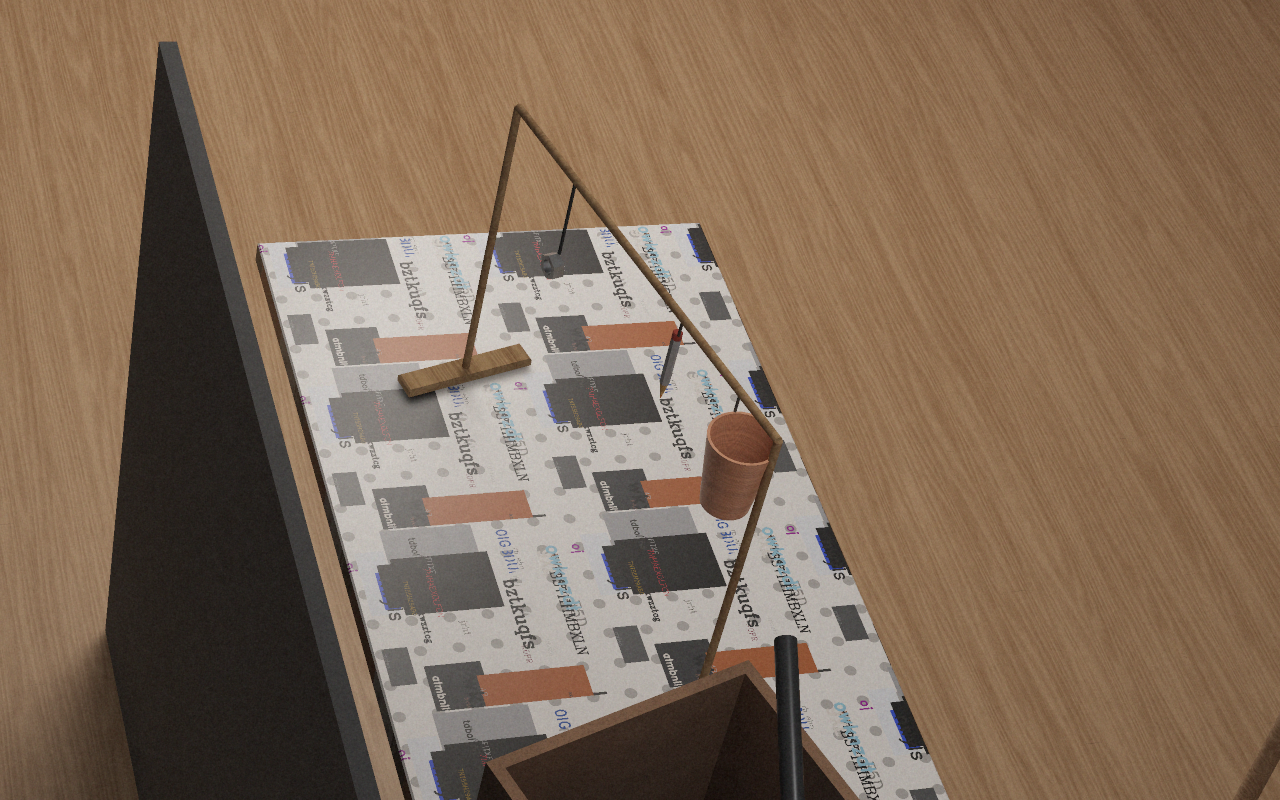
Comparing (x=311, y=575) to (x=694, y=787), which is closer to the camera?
(x=311, y=575)

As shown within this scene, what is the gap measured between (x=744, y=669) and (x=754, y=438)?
0.23 metres

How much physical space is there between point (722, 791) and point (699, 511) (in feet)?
1.46

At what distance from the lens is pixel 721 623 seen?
2912 millimetres

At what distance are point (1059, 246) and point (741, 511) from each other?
2.12 m

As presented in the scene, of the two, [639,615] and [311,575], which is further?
[639,615]

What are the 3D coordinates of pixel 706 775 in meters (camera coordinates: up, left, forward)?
(-0.375, -0.066, 2.856)

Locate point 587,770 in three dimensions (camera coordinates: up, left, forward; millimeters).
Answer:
(-351, 50, 2709)

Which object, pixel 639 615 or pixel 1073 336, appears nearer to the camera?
pixel 639 615

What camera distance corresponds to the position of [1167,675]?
414.3cm

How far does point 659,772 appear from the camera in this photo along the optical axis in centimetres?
279.5

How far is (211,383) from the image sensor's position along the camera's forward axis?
2.98m

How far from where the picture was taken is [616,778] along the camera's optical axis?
2753 millimetres

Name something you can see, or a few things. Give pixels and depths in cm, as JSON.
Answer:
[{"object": "nut", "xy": [552, 265], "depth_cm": 302.0}, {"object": "cup", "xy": [733, 464], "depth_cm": 274.5}]

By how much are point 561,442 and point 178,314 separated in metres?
0.45

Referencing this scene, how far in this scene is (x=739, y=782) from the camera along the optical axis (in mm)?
2820

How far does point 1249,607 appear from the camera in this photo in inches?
168.33

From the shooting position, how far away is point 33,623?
150.22 inches
